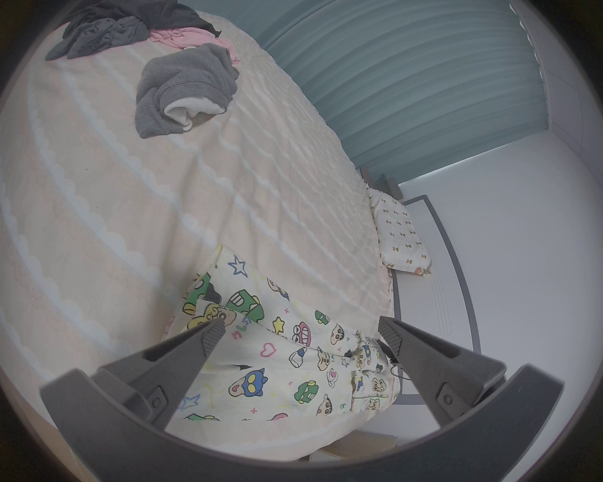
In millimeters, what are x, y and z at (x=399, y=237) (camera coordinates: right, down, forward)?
(618, -22, 921)

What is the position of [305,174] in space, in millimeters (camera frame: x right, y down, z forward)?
(14, -185, 431)

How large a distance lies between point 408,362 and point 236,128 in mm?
392

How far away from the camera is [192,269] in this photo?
160 millimetres

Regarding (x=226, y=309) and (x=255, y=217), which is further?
(x=255, y=217)

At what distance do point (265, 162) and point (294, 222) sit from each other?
5.41 inches

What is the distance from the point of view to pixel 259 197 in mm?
265

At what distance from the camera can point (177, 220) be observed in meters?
0.156

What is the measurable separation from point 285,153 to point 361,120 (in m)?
1.177

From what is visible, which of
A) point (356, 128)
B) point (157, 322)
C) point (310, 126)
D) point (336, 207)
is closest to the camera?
point (157, 322)

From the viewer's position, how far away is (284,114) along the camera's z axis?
47.4 centimetres

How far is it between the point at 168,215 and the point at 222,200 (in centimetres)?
7.5

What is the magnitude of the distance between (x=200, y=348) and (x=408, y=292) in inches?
45.20

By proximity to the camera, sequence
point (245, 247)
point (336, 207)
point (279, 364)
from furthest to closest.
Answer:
point (336, 207) → point (245, 247) → point (279, 364)

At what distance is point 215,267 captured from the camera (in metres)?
0.158

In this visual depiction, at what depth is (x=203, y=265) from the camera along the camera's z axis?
0.558 ft

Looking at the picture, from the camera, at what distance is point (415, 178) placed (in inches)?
54.88

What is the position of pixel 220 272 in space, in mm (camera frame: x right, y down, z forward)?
(-84, 33, 160)

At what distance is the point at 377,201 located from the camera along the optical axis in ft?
3.547

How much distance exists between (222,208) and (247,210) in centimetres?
4.1

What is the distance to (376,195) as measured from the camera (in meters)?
1.116

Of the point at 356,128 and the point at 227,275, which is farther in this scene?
the point at 356,128

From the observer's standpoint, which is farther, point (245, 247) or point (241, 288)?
point (245, 247)
